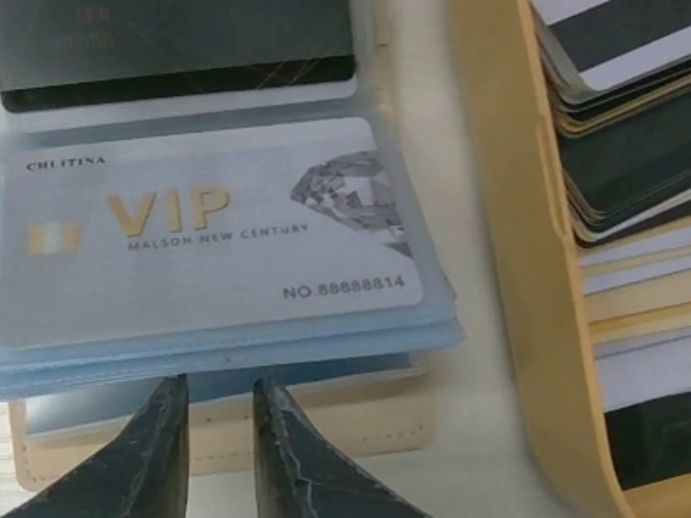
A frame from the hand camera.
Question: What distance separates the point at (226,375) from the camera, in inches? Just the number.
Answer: 6.0

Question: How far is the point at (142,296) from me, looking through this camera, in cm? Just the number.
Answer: 14.7

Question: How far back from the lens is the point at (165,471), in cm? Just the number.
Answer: 9.4

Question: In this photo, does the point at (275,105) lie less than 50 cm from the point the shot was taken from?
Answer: yes

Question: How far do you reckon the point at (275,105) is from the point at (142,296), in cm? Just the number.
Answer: 6.3

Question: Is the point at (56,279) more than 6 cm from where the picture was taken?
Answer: yes

